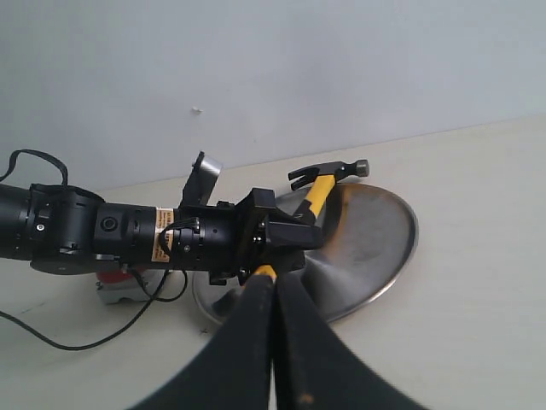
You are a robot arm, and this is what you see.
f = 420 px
If I drew a straight line from the plate at (x=376, y=231) to the point at (x=133, y=130), how long would it be? Reply in plain English. -> Estimated: 56.4 centimeters.
Camera-to-plate at (x=376, y=231) range? Reply in plain English. -> It's 48.3 centimeters away.
Tell me the distance from the viewpoint to the point at (x=525, y=376). Reply in plain English. -> Maybe 28.9 centimeters.
Let me know the depth of the point at (x=209, y=328). Reply in plain English. -> Around 44.6 centimeters.
What's the camera depth reading for the point at (x=364, y=337)? Reply in plain English. -> About 36.3 centimeters from the camera.
In this picture, how far from the camera is the point at (x=133, y=130)? Reply in plain English. -> 84.8 centimeters.
In three-dimensional space, how far apart are the point at (x=245, y=172) and the point at (x=364, y=337)? Reply in plain English. -> About 46.4 centimeters.
